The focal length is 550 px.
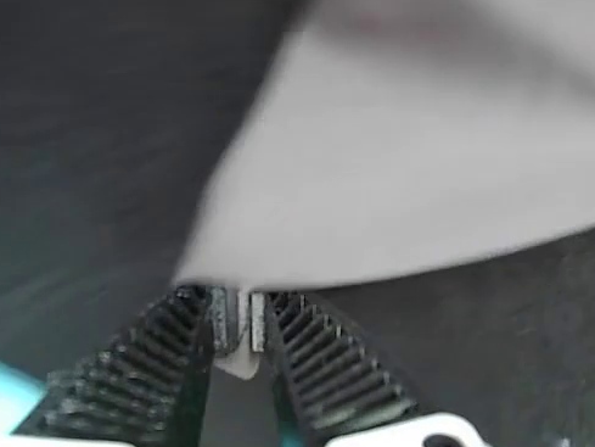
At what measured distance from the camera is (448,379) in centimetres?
16.6

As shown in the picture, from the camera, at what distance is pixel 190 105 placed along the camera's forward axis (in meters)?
0.139

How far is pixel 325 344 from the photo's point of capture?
0.104m

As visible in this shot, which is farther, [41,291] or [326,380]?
[41,291]

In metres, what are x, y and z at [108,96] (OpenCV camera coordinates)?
(-0.048, -0.032, 0.138)

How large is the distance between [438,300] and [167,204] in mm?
80

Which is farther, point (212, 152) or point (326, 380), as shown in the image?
point (212, 152)

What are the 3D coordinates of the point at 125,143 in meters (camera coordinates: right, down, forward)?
(-0.045, -0.021, 0.143)

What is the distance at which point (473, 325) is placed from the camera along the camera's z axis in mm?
160

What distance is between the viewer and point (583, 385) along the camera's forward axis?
16.6cm

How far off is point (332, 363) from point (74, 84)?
0.308ft

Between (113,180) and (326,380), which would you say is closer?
(326,380)

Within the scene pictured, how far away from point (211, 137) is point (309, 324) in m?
0.058

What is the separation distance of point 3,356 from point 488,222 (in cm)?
14.5

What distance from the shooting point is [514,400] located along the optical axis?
16.8 centimetres

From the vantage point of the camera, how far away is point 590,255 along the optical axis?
0.152m

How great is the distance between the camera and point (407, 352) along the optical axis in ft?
0.536
